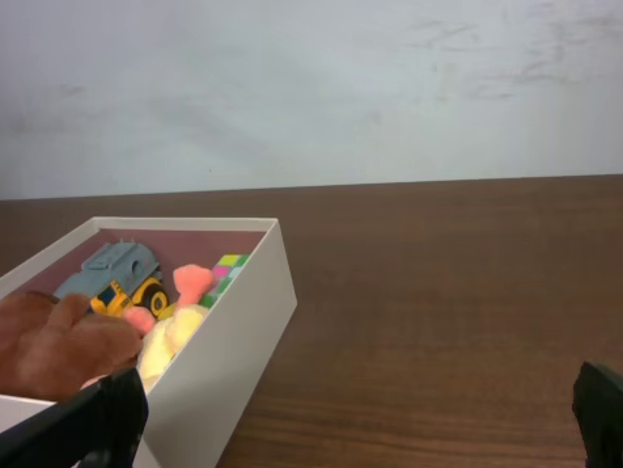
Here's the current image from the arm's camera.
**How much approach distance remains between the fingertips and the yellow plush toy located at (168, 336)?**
15.0 cm

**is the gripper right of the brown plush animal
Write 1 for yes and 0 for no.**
1

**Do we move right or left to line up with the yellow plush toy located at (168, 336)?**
left

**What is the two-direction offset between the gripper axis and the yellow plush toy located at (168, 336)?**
left: 11.9 cm, down: 10.3 cm

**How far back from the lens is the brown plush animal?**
27.2 cm

